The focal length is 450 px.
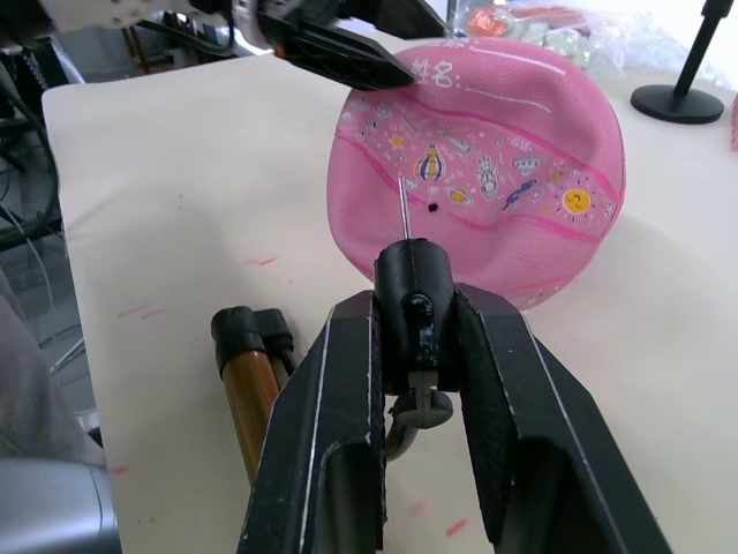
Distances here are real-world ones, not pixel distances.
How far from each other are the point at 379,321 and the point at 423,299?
0.033ft

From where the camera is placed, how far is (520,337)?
7.2 centimetres

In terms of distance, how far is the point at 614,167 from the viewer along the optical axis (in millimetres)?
209

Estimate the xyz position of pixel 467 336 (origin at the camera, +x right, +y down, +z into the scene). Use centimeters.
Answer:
(1.8, 1.2, 8.2)

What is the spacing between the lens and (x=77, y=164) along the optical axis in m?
0.46

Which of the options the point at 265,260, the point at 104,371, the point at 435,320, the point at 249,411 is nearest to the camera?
the point at 435,320

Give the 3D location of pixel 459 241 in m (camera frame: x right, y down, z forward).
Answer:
(0.049, -0.017, 0.250)

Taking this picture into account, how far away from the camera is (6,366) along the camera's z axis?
0.56m

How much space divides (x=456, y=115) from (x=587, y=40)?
407 mm

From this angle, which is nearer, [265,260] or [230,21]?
[230,21]

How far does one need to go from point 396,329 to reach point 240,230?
313 mm

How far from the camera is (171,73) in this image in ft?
2.23

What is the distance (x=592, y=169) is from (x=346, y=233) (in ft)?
0.43

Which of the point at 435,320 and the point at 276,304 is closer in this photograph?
the point at 435,320

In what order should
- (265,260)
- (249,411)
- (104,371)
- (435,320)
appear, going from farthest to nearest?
1. (265,260)
2. (104,371)
3. (249,411)
4. (435,320)

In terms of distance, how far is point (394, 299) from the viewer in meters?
0.09

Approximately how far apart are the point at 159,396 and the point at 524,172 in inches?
9.55

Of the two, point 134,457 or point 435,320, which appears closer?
point 435,320

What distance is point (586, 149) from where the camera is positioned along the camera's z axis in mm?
215

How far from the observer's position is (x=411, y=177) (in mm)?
282

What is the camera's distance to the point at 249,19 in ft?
0.83

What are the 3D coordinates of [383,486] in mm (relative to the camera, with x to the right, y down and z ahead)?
(2, 30, 64)

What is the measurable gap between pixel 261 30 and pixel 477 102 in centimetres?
13.1
